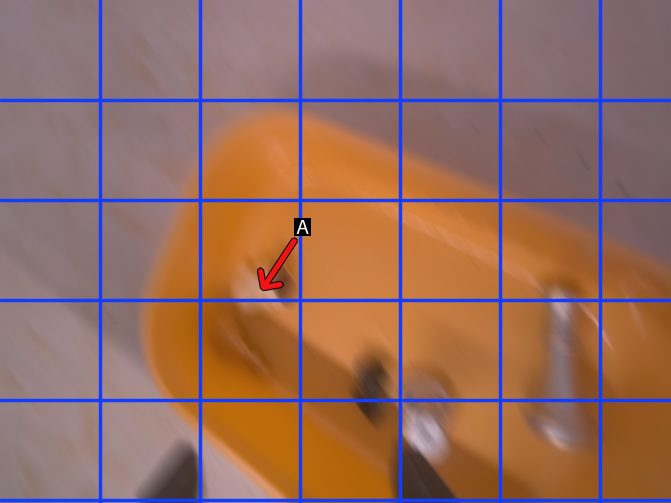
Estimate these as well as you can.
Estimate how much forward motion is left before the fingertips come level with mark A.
13cm
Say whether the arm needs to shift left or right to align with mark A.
Left
